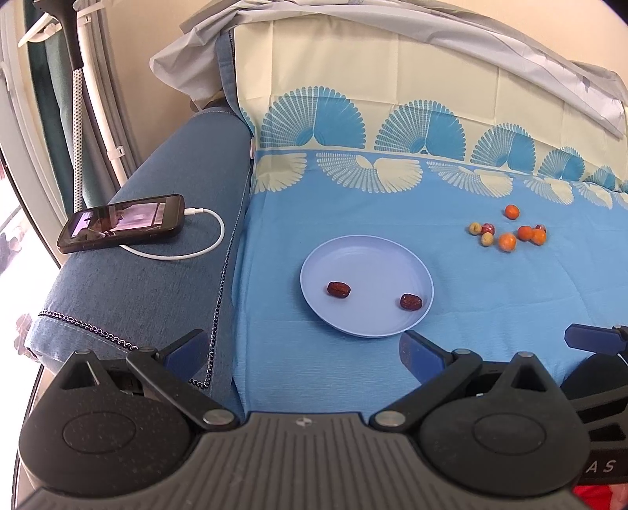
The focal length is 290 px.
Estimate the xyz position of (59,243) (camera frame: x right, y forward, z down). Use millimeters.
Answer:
(-285, 247, -21)

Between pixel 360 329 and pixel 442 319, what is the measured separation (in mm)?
127

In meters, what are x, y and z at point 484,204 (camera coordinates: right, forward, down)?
(0.430, 0.601, -0.138)

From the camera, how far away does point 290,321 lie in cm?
39.2

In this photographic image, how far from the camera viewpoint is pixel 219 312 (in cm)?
35.8

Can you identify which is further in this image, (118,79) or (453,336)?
(118,79)

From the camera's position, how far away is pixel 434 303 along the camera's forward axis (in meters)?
0.412

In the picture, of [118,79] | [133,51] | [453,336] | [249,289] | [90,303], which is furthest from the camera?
[118,79]

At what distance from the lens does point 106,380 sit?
0.068m

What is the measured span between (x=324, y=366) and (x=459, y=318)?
0.216 metres

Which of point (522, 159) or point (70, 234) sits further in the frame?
point (522, 159)

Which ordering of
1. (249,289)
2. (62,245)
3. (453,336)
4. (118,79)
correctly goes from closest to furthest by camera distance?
(62,245)
(453,336)
(249,289)
(118,79)

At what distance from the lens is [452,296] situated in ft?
1.382

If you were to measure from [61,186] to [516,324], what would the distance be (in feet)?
3.822

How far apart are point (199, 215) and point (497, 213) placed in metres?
0.629

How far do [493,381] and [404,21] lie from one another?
76.3cm

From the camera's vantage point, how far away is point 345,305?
0.411 meters

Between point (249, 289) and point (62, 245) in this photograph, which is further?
point (249, 289)

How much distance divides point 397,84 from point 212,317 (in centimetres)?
67.7

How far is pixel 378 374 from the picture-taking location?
33.7cm

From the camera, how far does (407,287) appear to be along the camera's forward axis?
1.409 feet

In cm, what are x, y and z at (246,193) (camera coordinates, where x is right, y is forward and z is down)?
(-13.0, 61.2, -14.7)

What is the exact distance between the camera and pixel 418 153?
2.343 ft
